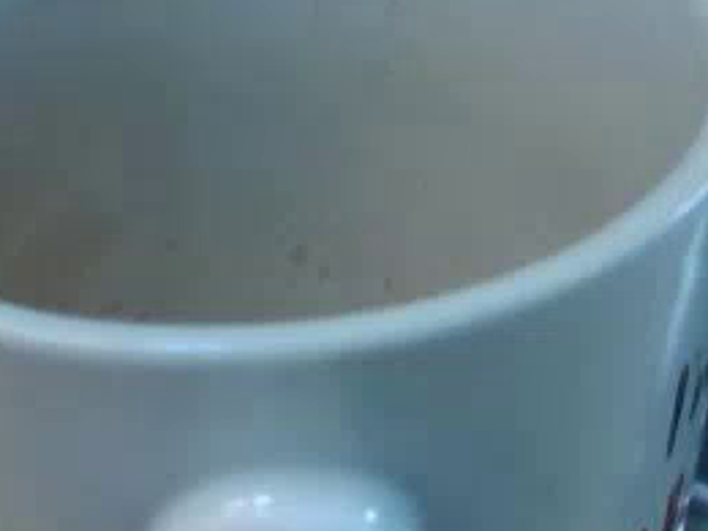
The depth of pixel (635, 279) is 0.12 m.
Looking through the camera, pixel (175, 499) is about 0.11 m away.
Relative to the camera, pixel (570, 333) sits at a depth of 0.11 m.
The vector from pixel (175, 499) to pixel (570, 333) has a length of 0.03 m.
